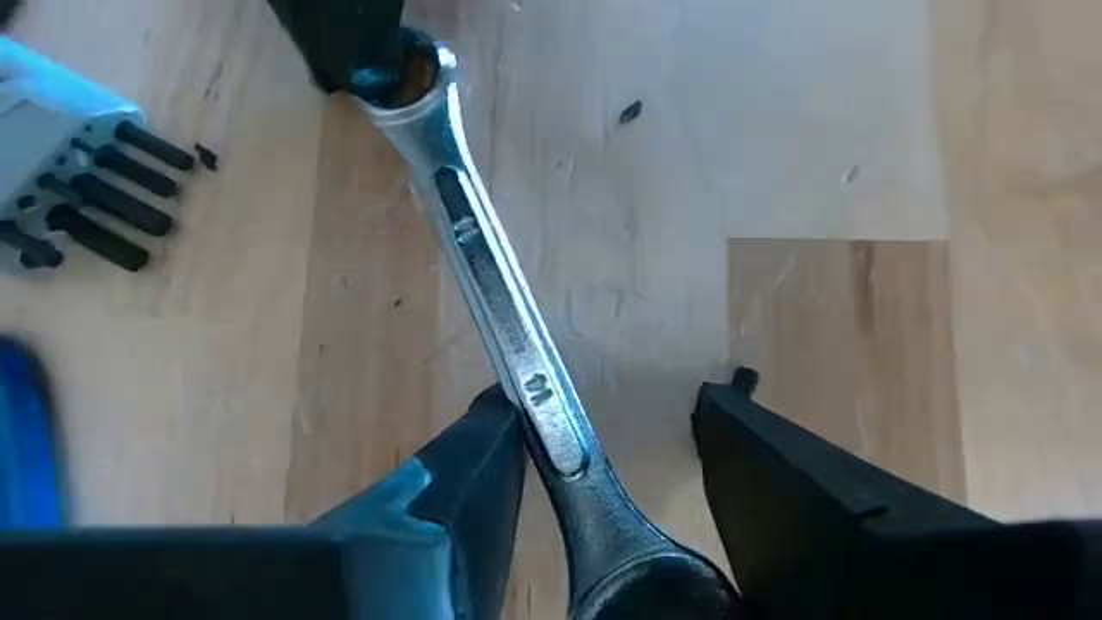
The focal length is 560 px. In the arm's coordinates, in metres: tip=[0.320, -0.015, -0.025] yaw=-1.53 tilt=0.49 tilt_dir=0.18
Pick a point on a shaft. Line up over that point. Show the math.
Shaft: at (517, 345)
Going straight down, the gripper lands at: (615, 405)
Offset right in the image ≈ -0.016 m
Offset up in the image ≈ 0.011 m
Image right, in the arm's axes = (cos(yaw), sin(yaw)) = (cos(-1.53), sin(-1.53)) = (0.041, -0.999)
Image up, in the arm's axes = (-sin(yaw), cos(yaw)) = (0.999, 0.041)
Move = offset right × image right + offset up × image up = -0.016 × (0.041, -0.999) + 0.011 × (0.999, 0.041) = (0.010, 0.016) m
Goal = tip + move = (0.320, -0.015) + (0.010, 0.016) = (0.330, 0.001) m
Distance to move = √(0.010² + 0.016²) = 0.019 m
Lined up already (within 0.02 m)? 0.019 < 0.02, so yes
